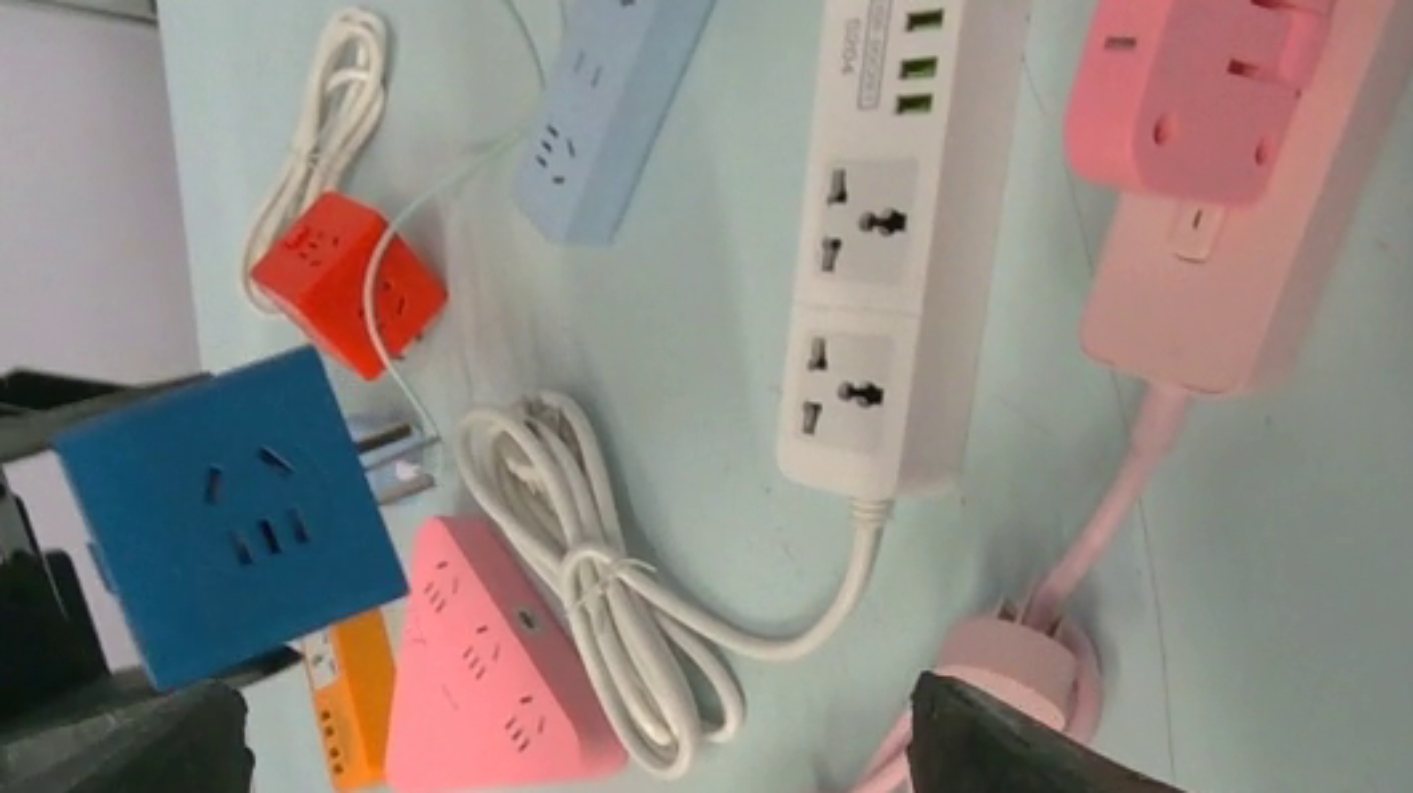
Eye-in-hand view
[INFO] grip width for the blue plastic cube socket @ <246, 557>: 5.7 centimeters
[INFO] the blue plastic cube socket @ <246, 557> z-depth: 24.7 centimeters
